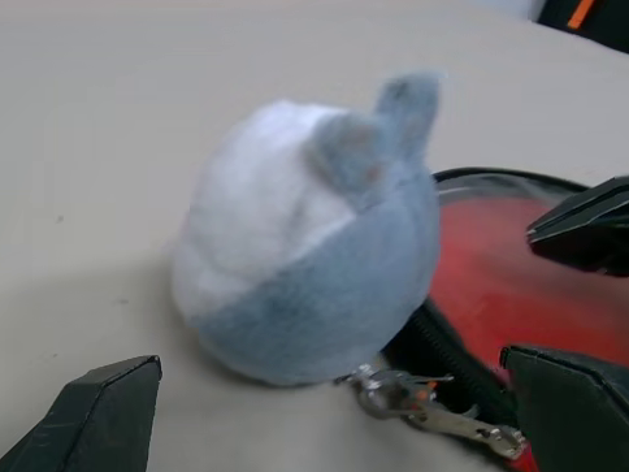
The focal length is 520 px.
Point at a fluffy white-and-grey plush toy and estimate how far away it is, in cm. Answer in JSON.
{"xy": [306, 255], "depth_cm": 11.7}
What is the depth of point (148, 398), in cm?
9.8
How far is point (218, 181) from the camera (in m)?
0.128
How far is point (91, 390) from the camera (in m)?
0.078
